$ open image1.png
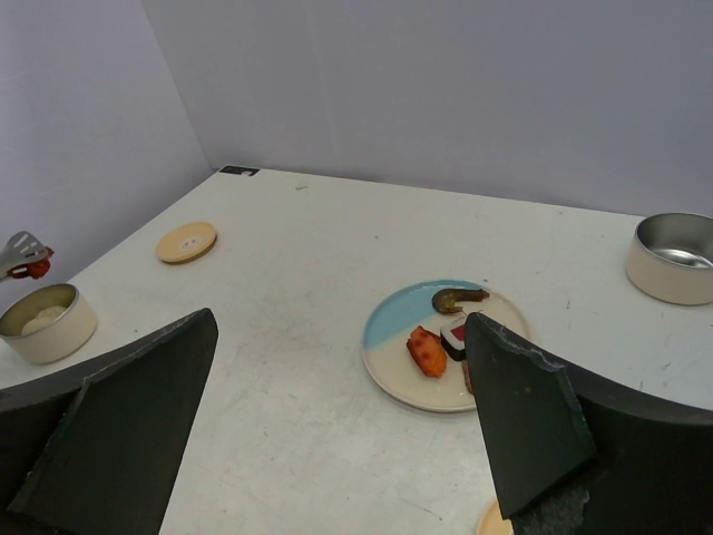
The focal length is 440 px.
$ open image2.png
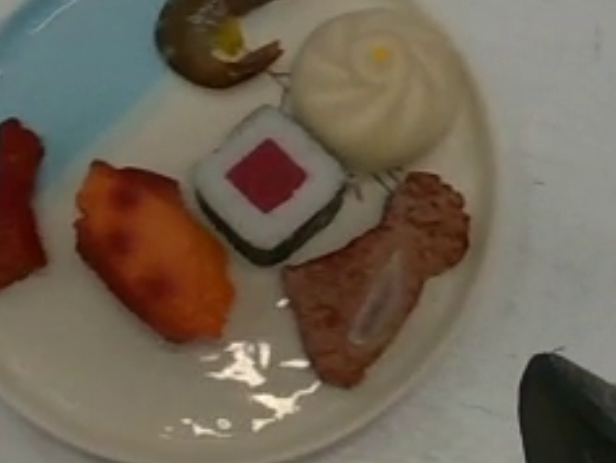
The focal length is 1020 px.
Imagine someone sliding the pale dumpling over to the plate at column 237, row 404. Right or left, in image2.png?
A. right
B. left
B.
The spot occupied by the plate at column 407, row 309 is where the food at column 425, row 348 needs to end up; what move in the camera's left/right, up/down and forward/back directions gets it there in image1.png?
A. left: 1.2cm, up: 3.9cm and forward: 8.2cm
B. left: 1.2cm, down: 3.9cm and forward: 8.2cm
A.
